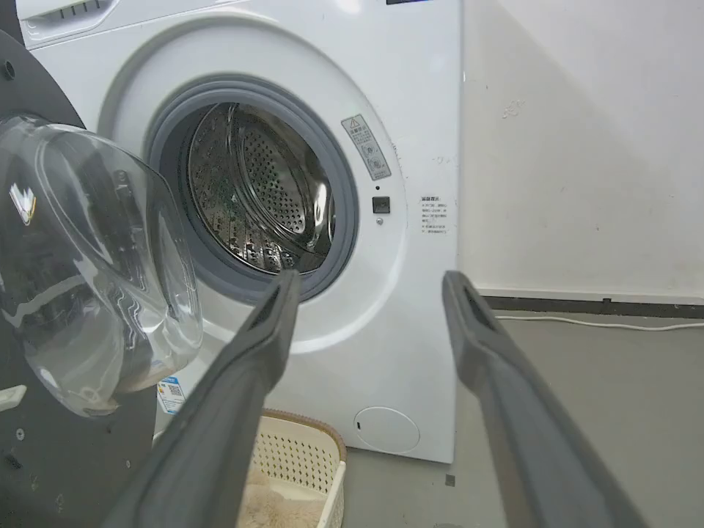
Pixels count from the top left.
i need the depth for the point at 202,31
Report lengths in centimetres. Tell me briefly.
I'd estimate 42.6 cm.
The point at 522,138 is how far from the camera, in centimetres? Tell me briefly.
Around 83.8 cm.
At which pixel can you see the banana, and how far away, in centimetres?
I can't tell, because I don't see any banana.
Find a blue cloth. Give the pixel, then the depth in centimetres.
I don't see a blue cloth.
